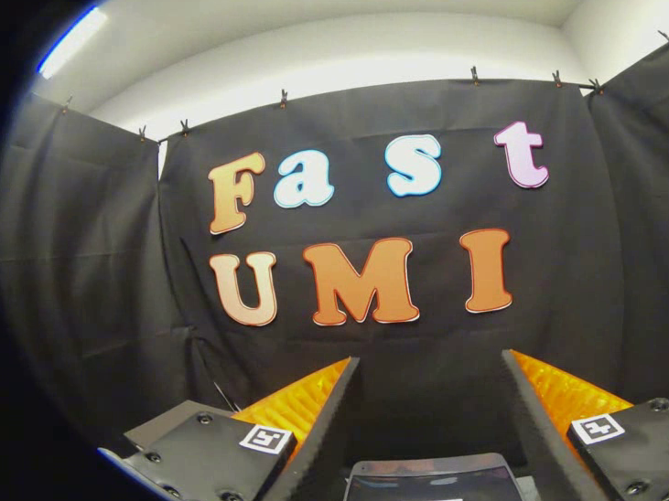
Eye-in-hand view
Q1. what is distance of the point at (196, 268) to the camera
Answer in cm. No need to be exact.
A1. around 130 cm

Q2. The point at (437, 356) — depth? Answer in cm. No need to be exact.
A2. around 97 cm

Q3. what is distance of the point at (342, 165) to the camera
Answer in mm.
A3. around 1104 mm

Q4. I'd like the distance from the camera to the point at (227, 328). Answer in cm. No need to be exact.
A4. around 126 cm

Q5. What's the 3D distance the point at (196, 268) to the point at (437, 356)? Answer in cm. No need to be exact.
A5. around 111 cm

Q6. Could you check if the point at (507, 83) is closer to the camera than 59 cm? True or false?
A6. false

